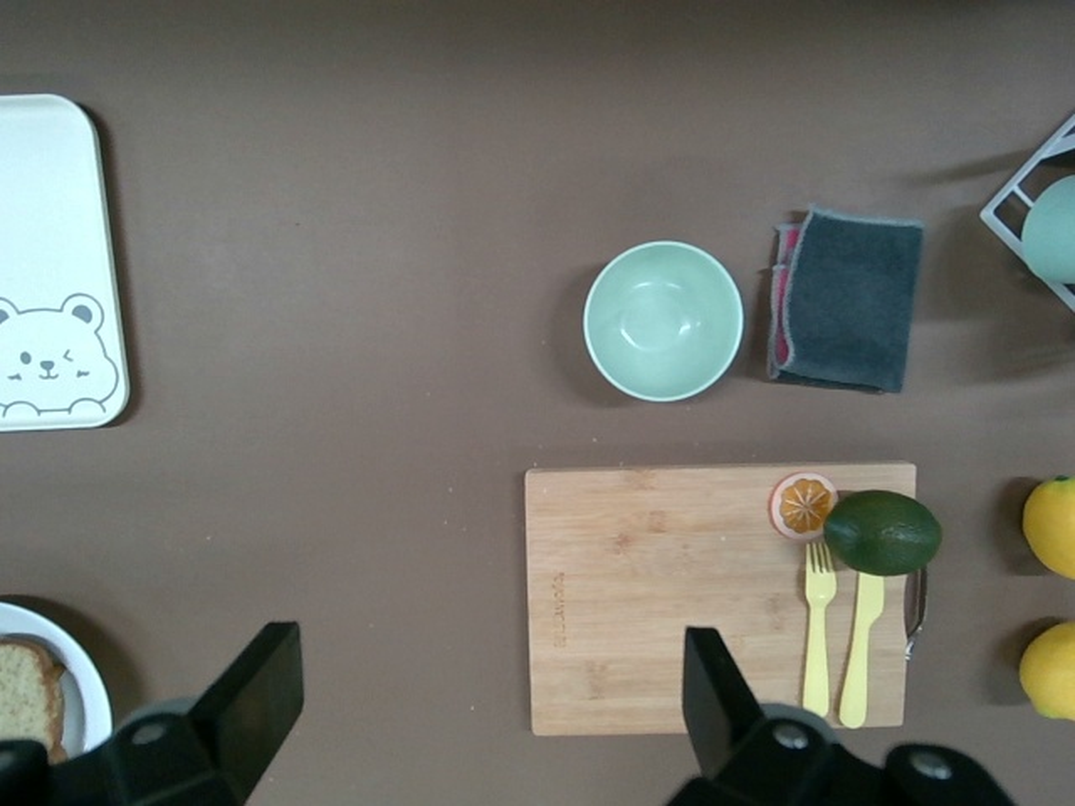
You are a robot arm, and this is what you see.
### If you stood in front of the camera looking at it, would the bread at pixel (31, 696) be on your right?
A) yes
B) no
A

### From the point of view of a person staring straight into this camera, is the bread at pixel (31, 696) toward their right or left?
A) right
B) left
A

